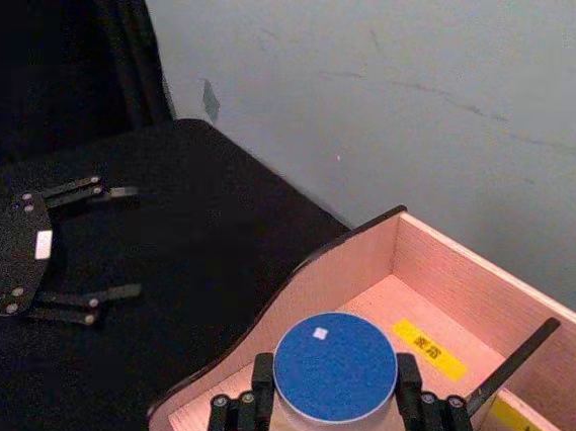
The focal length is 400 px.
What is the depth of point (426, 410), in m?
0.134
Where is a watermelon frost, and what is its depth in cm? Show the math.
Location: (334, 367)
Endpoints: (274, 361), (392, 394)
Span in the image = √((392 - 274)² + (394 - 361)²) = 123 px
Physical span ≈ 4.5 cm
Distance = focal length × physical span / span in the image = 400 × 4.5 / 123 = 14.6 cm
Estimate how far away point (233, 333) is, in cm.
35.9
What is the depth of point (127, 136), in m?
0.682
